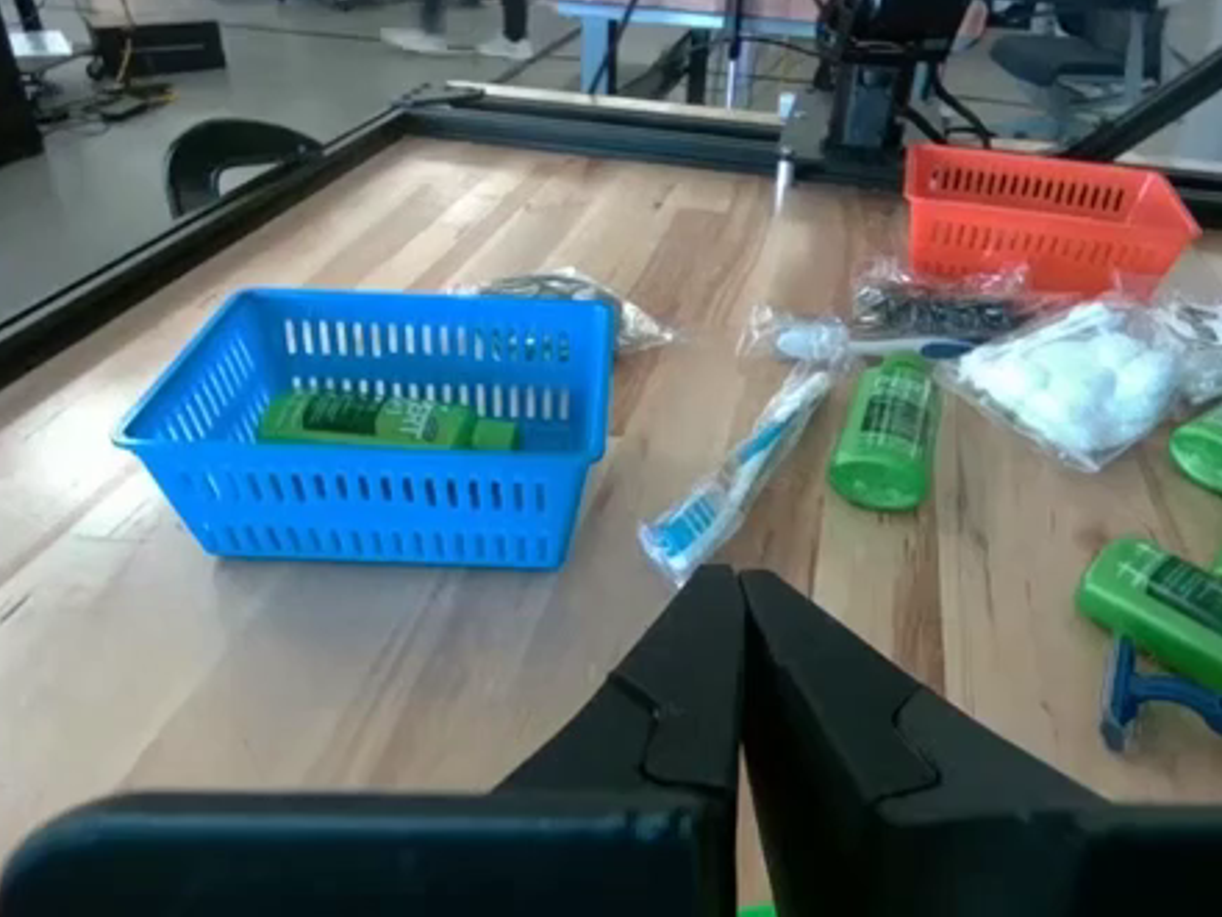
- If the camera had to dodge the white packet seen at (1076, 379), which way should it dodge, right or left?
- left
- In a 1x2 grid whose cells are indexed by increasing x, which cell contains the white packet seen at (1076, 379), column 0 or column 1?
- column 1
